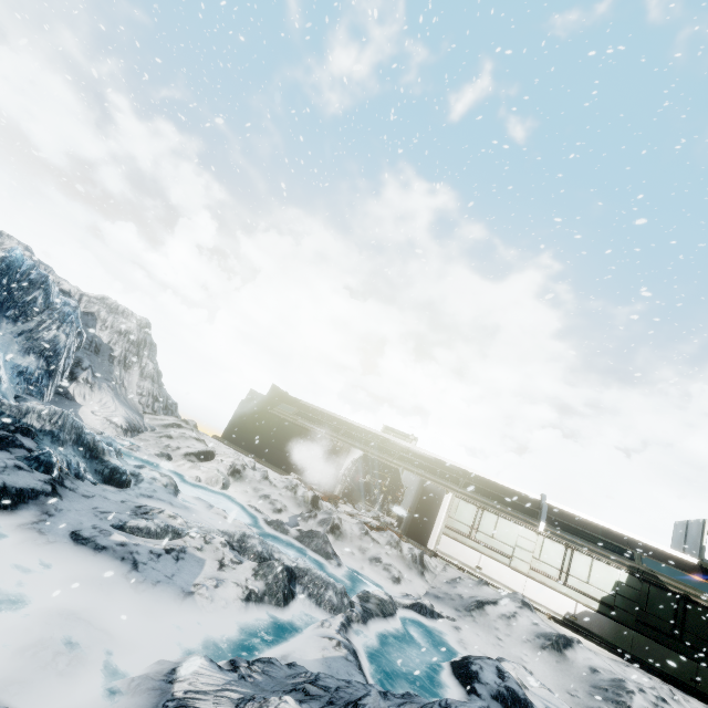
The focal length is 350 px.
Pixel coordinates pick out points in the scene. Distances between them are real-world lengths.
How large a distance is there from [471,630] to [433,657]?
2.65m

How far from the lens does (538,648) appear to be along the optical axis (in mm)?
10273

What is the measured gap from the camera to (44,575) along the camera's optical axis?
4.67m

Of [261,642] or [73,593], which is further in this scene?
[261,642]

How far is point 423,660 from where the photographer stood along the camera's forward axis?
798 cm

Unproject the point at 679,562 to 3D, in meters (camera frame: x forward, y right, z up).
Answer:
(15.12, 13.91, -8.90)

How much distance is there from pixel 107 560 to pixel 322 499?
12516 mm

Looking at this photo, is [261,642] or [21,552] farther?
[261,642]

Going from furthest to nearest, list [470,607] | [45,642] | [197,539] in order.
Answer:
[470,607] > [197,539] > [45,642]

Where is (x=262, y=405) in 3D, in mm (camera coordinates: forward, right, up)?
(23172, -5974, -3367)

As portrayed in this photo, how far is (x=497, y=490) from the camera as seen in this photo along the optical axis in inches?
722

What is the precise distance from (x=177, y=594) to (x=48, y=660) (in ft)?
6.89

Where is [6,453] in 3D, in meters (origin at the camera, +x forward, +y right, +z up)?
(6.49, -6.38, -1.81)

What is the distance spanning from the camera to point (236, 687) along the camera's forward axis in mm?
3715

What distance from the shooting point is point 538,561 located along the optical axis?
14.7m

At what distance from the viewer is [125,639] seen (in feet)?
13.8

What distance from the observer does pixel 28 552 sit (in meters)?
4.89

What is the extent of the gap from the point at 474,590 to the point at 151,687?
12.3 metres

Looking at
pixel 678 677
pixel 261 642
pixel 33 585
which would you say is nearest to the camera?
pixel 33 585

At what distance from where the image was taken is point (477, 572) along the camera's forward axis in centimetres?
1516

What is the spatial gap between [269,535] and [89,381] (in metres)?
11.7

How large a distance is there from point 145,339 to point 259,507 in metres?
14.0

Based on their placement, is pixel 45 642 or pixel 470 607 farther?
pixel 470 607
